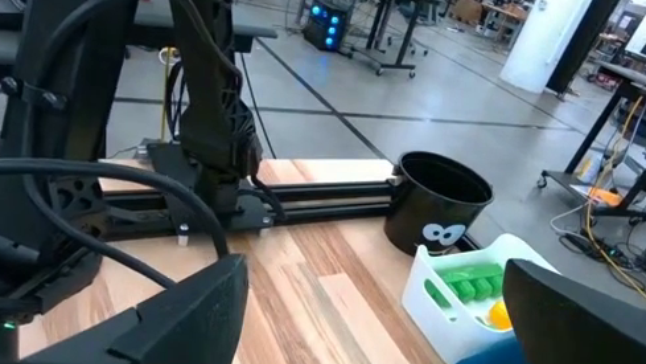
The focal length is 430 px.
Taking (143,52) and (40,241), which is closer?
(40,241)

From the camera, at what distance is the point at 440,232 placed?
1.967ft

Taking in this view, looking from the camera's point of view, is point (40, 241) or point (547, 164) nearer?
point (40, 241)

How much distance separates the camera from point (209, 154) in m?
0.49

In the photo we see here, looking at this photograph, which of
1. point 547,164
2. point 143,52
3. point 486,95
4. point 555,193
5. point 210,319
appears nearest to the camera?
point 210,319

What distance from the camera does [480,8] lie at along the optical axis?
239.11 inches

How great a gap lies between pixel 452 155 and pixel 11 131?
351.4 cm

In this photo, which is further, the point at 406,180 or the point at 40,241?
the point at 406,180

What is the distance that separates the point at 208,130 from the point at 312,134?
105.63 inches

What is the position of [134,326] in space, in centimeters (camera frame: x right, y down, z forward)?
(-3.0, 2.3, 6.8)

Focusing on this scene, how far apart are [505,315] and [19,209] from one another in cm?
48.5

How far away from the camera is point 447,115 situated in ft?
14.53

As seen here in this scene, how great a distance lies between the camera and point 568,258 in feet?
8.45

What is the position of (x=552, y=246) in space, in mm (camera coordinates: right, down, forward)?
(1461, 411, 2655)

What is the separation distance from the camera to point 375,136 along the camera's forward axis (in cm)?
342.1

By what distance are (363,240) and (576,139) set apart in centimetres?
524.0

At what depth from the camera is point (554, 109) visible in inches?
224.73

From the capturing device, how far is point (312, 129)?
322.5cm

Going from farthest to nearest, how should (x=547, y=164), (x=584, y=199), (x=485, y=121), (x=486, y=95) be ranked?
(x=486, y=95), (x=485, y=121), (x=547, y=164), (x=584, y=199)

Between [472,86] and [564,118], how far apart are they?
4.086 feet

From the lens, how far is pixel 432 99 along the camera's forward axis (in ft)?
15.60

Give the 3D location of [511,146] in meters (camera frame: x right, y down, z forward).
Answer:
(1.845, -0.347, 4.138)
